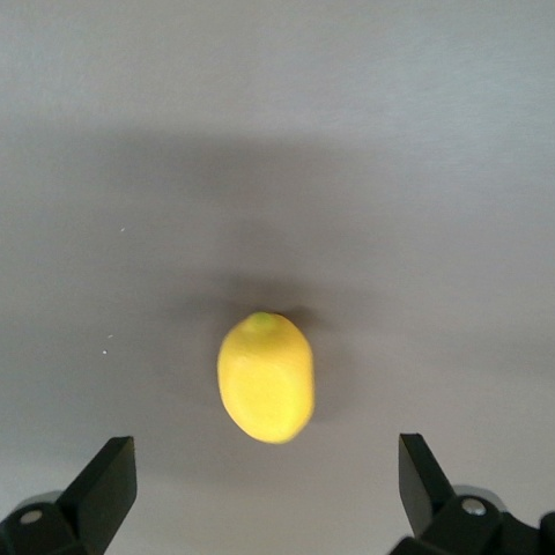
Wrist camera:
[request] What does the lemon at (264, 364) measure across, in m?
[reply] 0.059 m.
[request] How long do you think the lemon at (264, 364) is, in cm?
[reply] 8.3 cm.
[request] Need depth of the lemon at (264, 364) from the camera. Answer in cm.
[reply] 27.2 cm.
